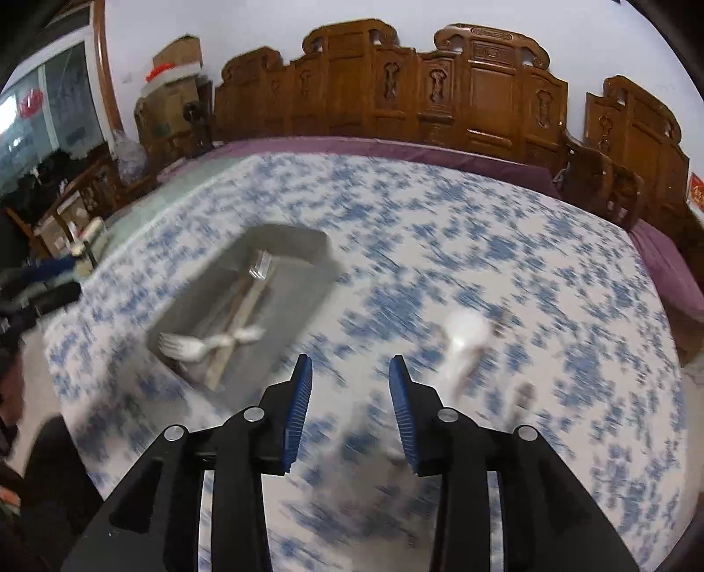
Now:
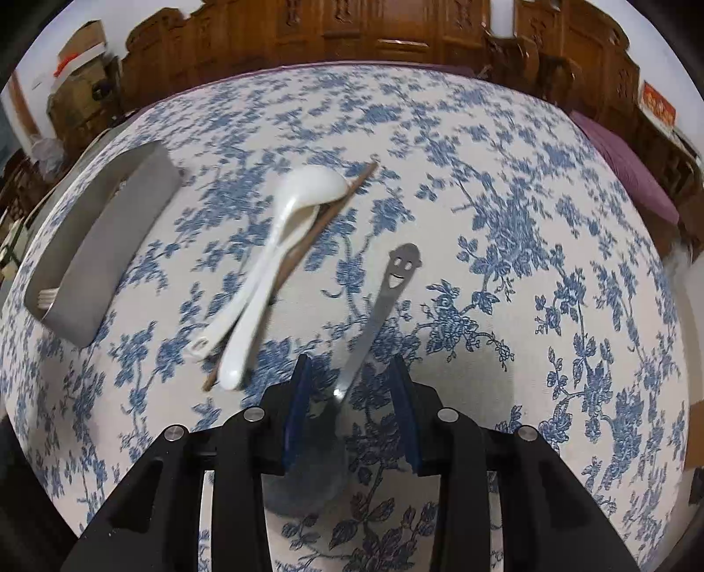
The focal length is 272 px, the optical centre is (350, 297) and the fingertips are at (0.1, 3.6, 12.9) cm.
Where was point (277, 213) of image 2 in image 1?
[451, 347]
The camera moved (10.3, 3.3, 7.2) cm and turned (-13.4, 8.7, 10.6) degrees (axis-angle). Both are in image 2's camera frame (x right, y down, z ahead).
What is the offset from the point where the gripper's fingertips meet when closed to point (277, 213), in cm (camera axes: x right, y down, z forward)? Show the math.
Match in image 1: (451, 347)
Lens distortion: too large to triangulate
Estimated depth ≈ 17.0 cm
Right of the camera ≈ -4.8 cm
Down from the camera ≈ -5.5 cm
Offset = (right, down, depth) - fingertips = (-4.8, -5.5, 17.0) - (0.1, 3.6, 12.9) = (-4.9, -9.1, 4.1) cm
Between the fingers? no
